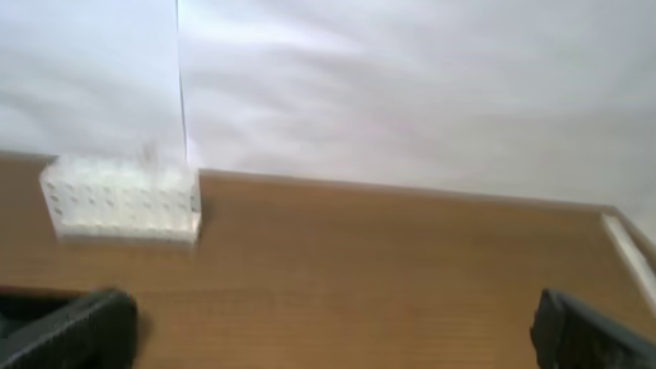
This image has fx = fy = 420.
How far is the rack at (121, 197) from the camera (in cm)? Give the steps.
Actual size ≈ 18.9 cm
Opposite edges: (44, 194), (199, 202)
Size in the image = √((199 − 44)² + (202 − 194)²) = 155 px
Depth = focal length × actual size / size in the image = 420 × 18.9 / 155 = 51.2 cm
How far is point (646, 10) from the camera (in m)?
0.557
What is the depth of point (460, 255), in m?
0.590
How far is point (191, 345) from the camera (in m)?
0.427
